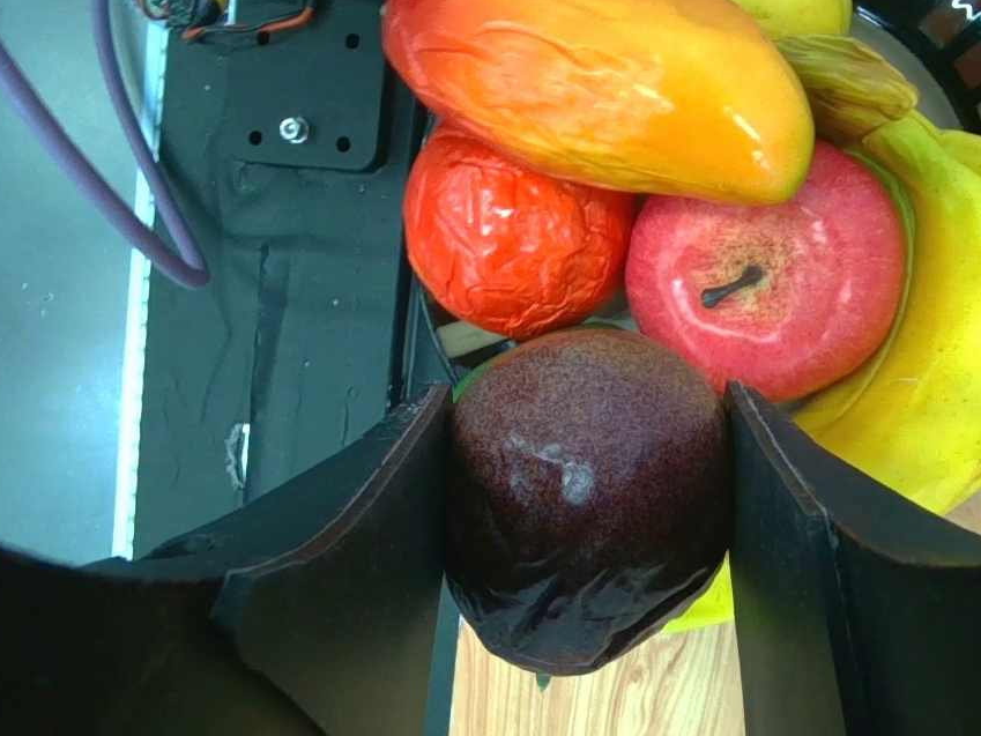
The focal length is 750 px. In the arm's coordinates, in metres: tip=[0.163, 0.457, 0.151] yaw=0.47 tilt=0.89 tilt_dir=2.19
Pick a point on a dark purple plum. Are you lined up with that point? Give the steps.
Dark purple plum: at (584, 493)
Going straight down, the gripper lands at: (581, 403)
Gap right in the picture: about 0.008 m
Gap up in the picture: about -0.009 m
Picture right, in the arm's axes = (cos(yaw), sin(yaw)) = (cos(0.47), sin(0.47)) = (0.892, 0.453)
Picture up, in the arm's axes = (-sin(yaw), cos(yaw)) = (-0.453, 0.892)
Move = gap right * picture right + gap up * picture up = 0.008 * (0.892, 0.453) + (-0.009) * (-0.453, 0.892) = (0.011, -0.004) m
Goal = tip + move = (0.163, 0.457) + (0.011, -0.004) = (0.174, 0.453) m
Distance to move = sqrt(0.011^2 + (-0.004)^2) = 0.012 m
Lined up (within 0.02 m)? 0.012 < 0.02, so yes
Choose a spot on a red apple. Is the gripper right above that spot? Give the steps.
Red apple: at (766, 277)
Going straight down, the gripper lands at: (581, 403)
Gap right in the picture: about 0.039 m
Gap up in the picture: about 0.026 m
Picture right, in the arm's axes = (cos(yaw), sin(yaw)) = (cos(0.47), sin(0.47)) = (0.892, 0.453)
Picture up, in the arm's axes = (-sin(yaw), cos(yaw)) = (-0.453, 0.892)
Move = gap right * picture right + gap up * picture up = 0.039 * (0.892, 0.453) + 0.026 * (-0.453, 0.892) = (0.023, 0.041) m
Goal = tip + move = (0.163, 0.457) + (0.023, 0.041) = (0.186, 0.498) m
Distance to move = sqrt(0.023^2 + 0.041^2) = 0.047 m
Lined up (within 0.02 m)? 0.047 >= 0.02, so no
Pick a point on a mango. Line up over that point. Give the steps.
Mango: at (593, 60)
Going straight down, the gripper lands at: (581, 403)
Gap right in the picture: about 0.000 m
Gap up in the picture: about 0.074 m
Picture right, in the arm's axes = (cos(yaw), sin(yaw)) = (cos(0.47), sin(0.47)) = (0.892, 0.453)
Picture up, in the arm's axes = (-sin(yaw), cos(yaw)) = (-0.453, 0.892)
Move = gap right * picture right + gap up * picture up = 0.000 * (0.892, 0.453) + 0.074 * (-0.453, 0.892) = (-0.034, 0.066) m
Goal = tip + move = (0.163, 0.457) + (-0.034, 0.066) = (0.129, 0.523) m
Distance to move = sqrt((-0.034)^2 + 0.066^2) = 0.074 m
Already lined up (within 0.02 m)? 0.074 >= 0.02, so no
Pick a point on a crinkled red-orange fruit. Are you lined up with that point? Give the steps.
Crinkled red-orange fruit: at (514, 243)
Going straight down, the gripper lands at: (581, 403)
Gap right in the picture: about -0.030 m
Gap up in the picture: about 0.038 m
Picture right, in the arm's axes = (cos(yaw), sin(yaw)) = (cos(0.47), sin(0.47)) = (0.892, 0.453)
Picture up, in the arm's axes = (-sin(yaw), cos(yaw)) = (-0.453, 0.892)
Move = gap right * picture right + gap up * picture up = -0.030 * (0.892, 0.453) + 0.038 * (-0.453, 0.892) = (-0.044, 0.020) m
Goal = tip + move = (0.163, 0.457) + (-0.044, 0.020) = (0.119, 0.477) m
Distance to move = sqrt((-0.044)^2 + 0.020^2) = 0.048 m
Lined up (within 0.02 m)? 0.048 >= 0.02, so no
